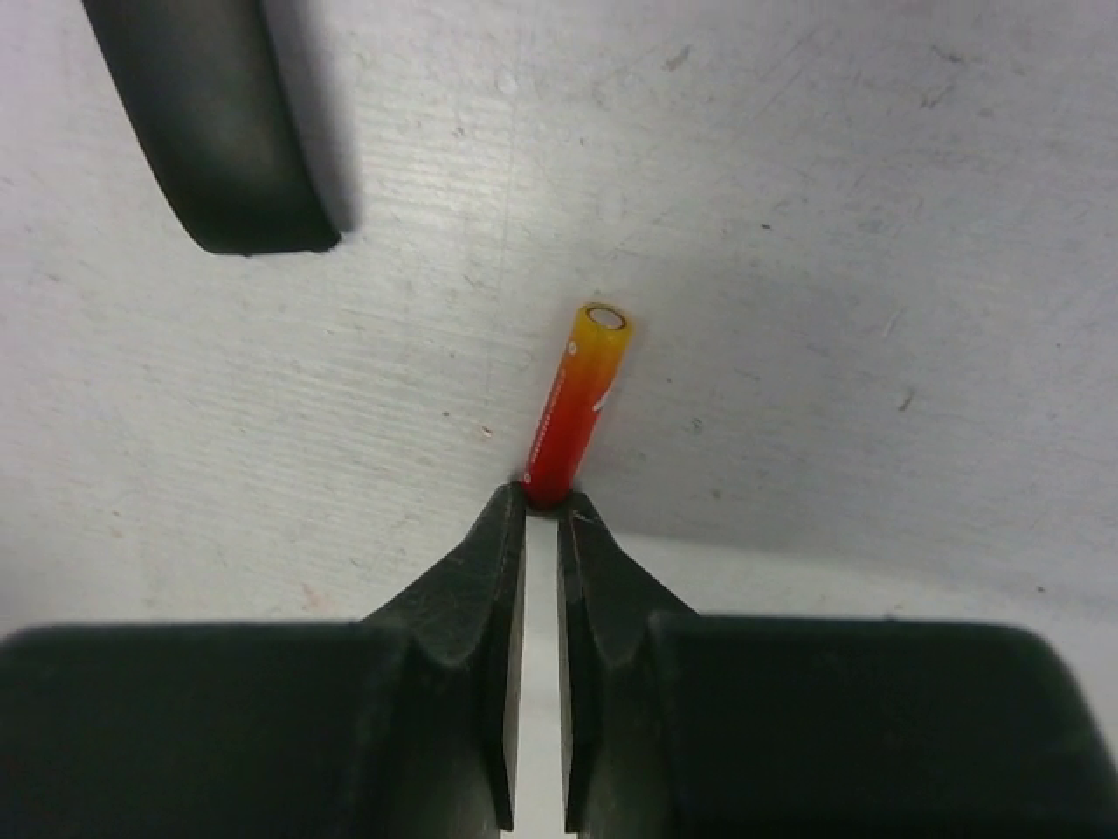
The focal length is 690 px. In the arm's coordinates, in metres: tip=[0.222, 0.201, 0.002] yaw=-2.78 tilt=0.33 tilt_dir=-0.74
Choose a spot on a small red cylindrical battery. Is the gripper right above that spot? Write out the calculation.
Small red cylindrical battery: at (596, 345)
Spot straight below the gripper: (542, 502)
Offset right in the image ~ 0.011 m
Offset up in the image ~ 0.042 m
Image right, in the arm's axes = (cos(yaw), sin(yaw)) = (cos(-2.78), sin(-2.78)) = (-0.935, -0.354)
Image up, in the arm's axes = (-sin(yaw), cos(yaw)) = (0.354, -0.935)
Move = offset right * image right + offset up * image up = 0.011 * (-0.935, -0.354) + 0.042 * (0.354, -0.935) = (0.005, -0.043) m
Target = tip + move = (0.222, 0.201) + (0.005, -0.043) = (0.227, 0.158) m
Length of the move = sqrt(0.005**2 + (-0.043)**2) = 0.043 m
Lined up (within 0.02 m)? 0.043 >= 0.02, so no
